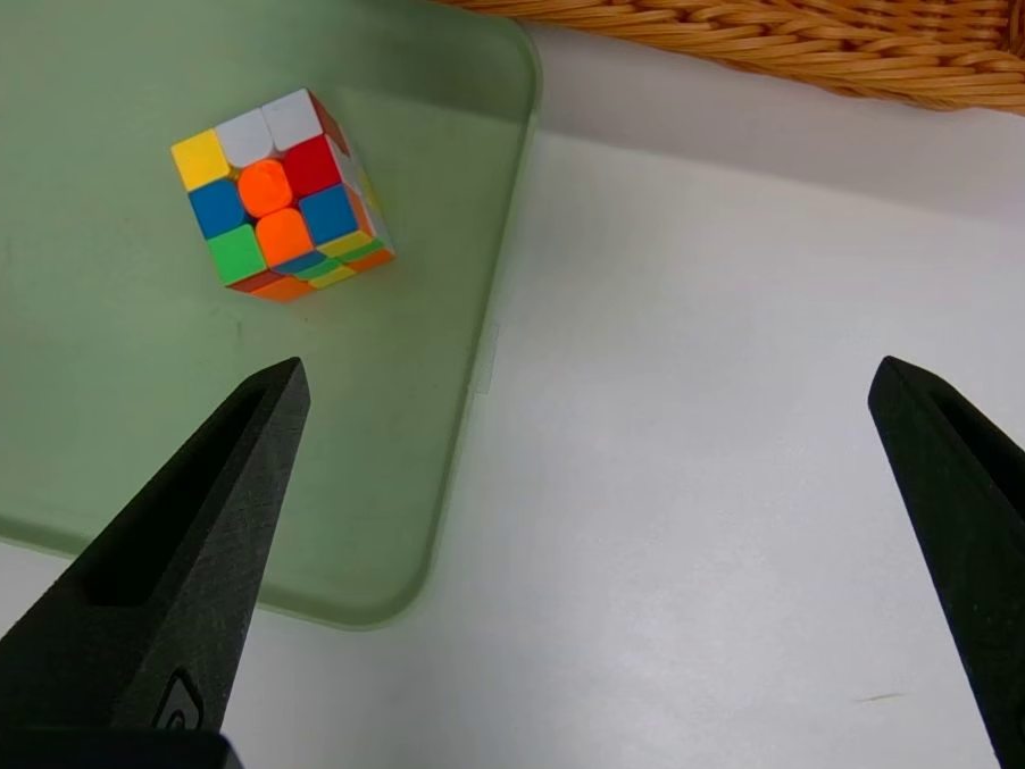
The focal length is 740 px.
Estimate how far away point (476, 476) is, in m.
0.32
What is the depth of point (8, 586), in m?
0.33
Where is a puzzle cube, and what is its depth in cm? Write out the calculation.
Pixel: (276, 185)
Edge pixels: (246, 113), (318, 289)
Apparent size = sqrt((318 - 246)^2 + (289 - 113)^2) = 190 px
Physical size ≈ 7.0 cm
Depth = focal length * physical size / apparent size = 740 * 7.0 / 190 = 27.3 cm
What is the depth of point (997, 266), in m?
0.31
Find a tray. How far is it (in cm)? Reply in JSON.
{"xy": [30, 100], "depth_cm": 32.5}
